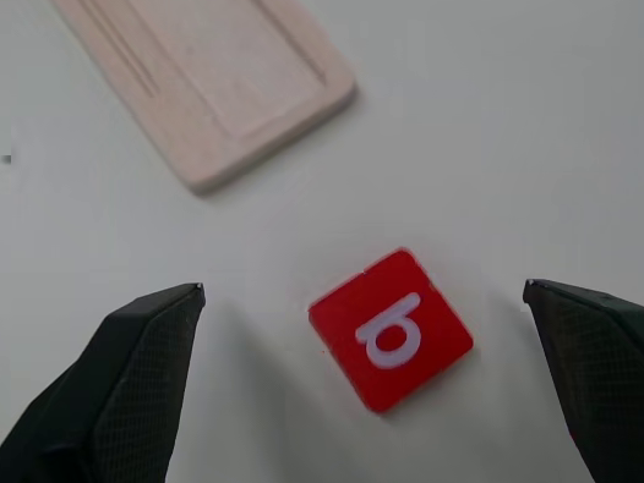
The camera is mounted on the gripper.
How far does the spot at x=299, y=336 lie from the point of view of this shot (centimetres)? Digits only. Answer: 12.2
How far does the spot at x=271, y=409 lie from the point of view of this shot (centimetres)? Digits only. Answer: 11.7
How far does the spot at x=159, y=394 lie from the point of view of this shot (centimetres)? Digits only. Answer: 7.6
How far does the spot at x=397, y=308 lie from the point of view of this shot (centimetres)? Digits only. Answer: 11.5
